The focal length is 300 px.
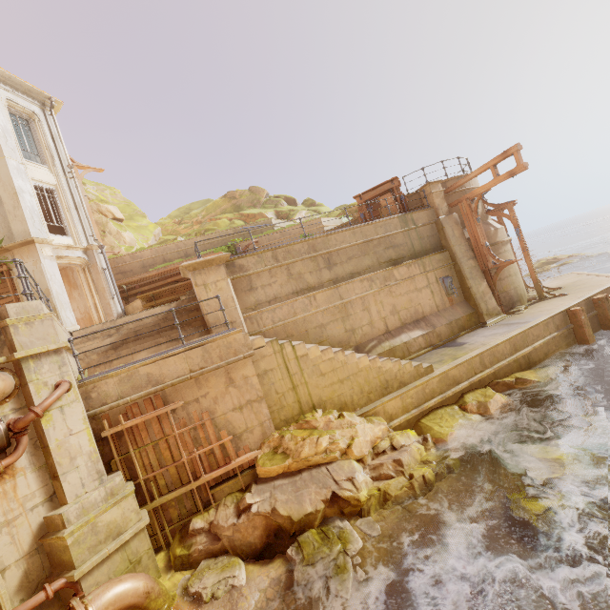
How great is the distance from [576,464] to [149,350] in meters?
11.2

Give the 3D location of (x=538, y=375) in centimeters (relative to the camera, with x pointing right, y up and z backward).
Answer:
(811, -243, -1057)

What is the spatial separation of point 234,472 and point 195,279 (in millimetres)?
5801

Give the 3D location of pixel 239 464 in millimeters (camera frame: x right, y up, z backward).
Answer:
(-1586, -3879, -7410)

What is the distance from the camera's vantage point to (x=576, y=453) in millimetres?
7090

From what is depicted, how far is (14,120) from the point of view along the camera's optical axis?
14945 mm

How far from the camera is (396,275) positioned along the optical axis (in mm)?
13039

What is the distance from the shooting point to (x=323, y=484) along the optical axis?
7.07 metres

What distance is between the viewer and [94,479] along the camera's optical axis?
6125 millimetres

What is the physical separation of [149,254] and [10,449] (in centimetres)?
1548

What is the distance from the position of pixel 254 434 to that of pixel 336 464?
220 cm

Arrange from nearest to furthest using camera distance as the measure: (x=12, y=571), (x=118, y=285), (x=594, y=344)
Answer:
(x=12, y=571)
(x=594, y=344)
(x=118, y=285)

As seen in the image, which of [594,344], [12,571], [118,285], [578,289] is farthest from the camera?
[118,285]

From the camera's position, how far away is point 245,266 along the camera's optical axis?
36.7ft

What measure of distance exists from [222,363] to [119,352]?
4061 millimetres

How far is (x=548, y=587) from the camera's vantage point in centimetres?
464

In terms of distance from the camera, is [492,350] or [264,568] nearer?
[264,568]

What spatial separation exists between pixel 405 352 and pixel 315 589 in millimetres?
8402

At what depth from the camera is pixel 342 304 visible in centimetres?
1206

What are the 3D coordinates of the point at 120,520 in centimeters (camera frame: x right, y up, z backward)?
(-362, -423, -598)

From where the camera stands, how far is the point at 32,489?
18.2ft

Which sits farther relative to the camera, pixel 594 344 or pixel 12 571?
pixel 594 344
